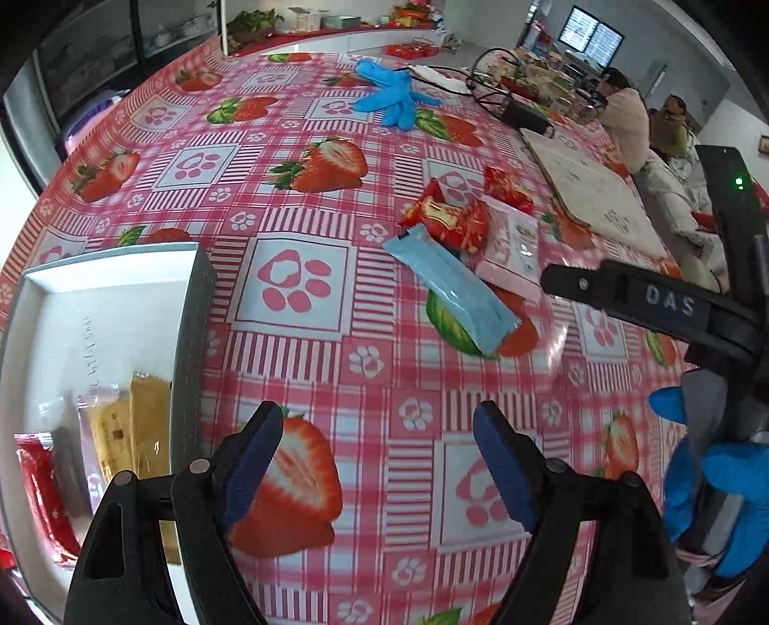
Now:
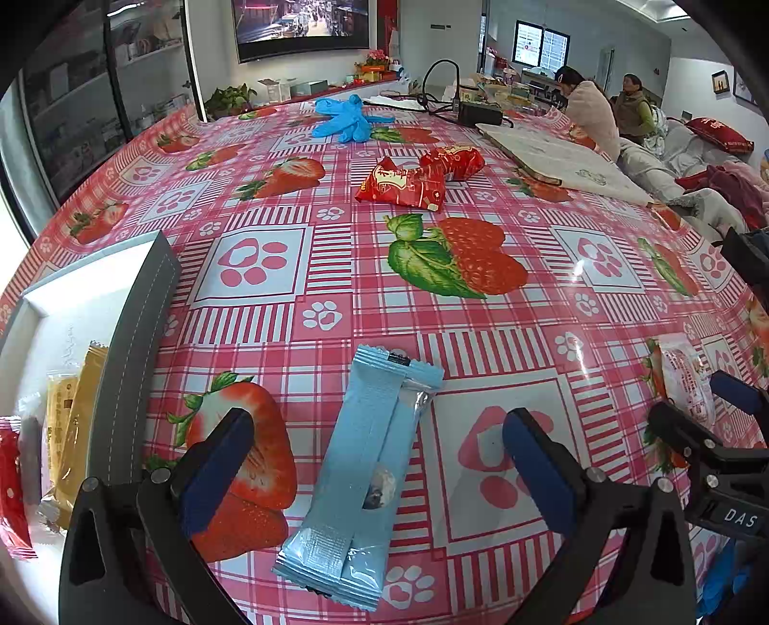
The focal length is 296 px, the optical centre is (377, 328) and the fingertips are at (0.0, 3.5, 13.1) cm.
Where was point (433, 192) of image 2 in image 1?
[477, 235]
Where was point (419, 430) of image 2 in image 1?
[433, 468]
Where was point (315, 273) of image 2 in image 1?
[360, 310]
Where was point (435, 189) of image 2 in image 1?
[479, 231]
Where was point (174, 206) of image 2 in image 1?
[197, 175]
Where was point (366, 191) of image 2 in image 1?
[412, 218]
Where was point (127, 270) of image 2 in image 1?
[157, 270]
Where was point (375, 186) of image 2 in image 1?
[422, 216]
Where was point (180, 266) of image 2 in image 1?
[215, 271]
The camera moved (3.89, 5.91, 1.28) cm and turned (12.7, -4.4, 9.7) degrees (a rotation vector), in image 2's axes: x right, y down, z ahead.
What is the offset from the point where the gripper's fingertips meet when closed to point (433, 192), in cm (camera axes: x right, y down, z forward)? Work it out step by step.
In image 1: (477, 235)
Lens distortion: small
Without the rotation = (477, 235) rotated by (-12.7, 4.4, -9.7) degrees = (486, 285)
Disparity in y = 285 − 192 = 93 px
Pixels from centre = 285 − 328 = -43 px
Depth = (focal length × move down − pixels from centre × move ahead) ÷ disparity = (296 × 5.91 − (-43) × 1.28) ÷ 93 = (1749.36 − (-55.04)) ÷ 93 = 1804.4 ÷ 93 = 19.4 cm
Right of the camera ≈ 4.0 cm
Down from the camera ≈ -9.7 cm
Offset = (right, down, depth) − fingertips = (4.0, -9.7, 19.4) − (0.0, 3.5, 13.1) = (4.0, -13.2, 6.3) cm
Between the fingers? no
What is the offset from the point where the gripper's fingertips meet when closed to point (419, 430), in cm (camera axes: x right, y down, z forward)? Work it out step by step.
In image 1: (433, 468)
Lens distortion: too large to triangulate
Depth by eye ≈ 10.9 cm
Right of the camera ≈ 1.6 cm
Down from the camera ≈ 4.0 cm
Offset = (right, down, depth) − fingertips = (1.6, 4.0, 10.9) − (0.0, 3.5, 13.1) = (1.6, 0.5, -2.2) cm
Between the fingers? yes
